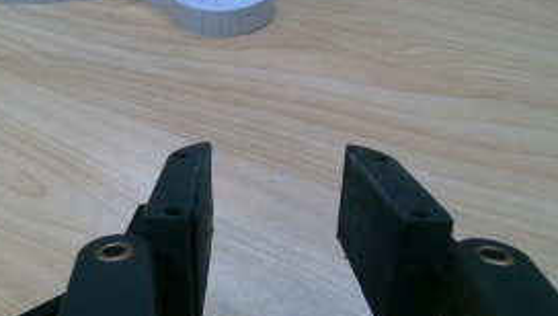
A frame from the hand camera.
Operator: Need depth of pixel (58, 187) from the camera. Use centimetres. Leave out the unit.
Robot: 15.8
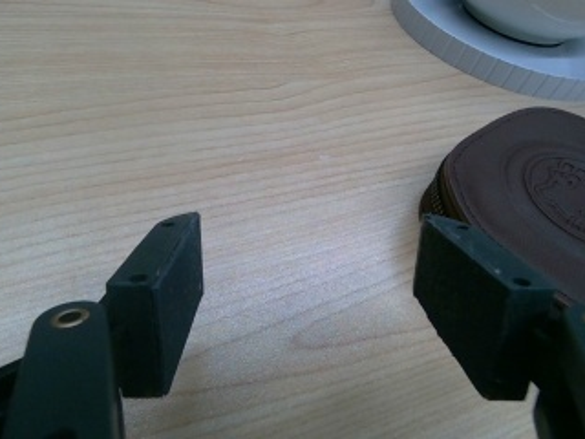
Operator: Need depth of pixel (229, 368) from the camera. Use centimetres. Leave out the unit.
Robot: 11.7
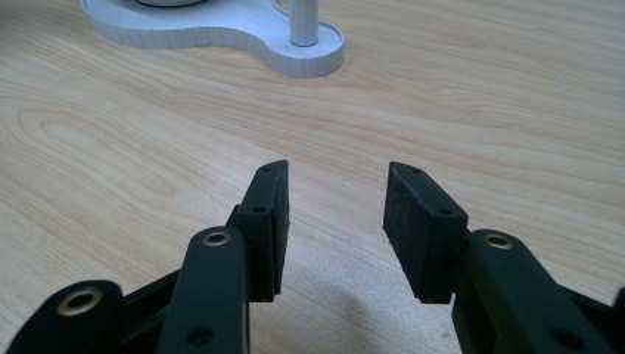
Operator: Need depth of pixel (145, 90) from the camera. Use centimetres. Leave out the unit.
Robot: 21.1
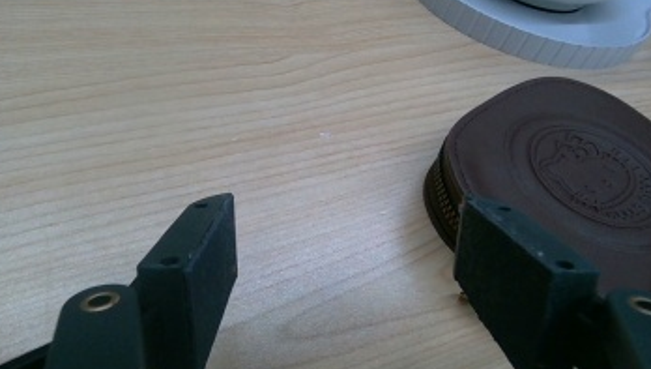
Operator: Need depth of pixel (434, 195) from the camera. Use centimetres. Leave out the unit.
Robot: 15.5
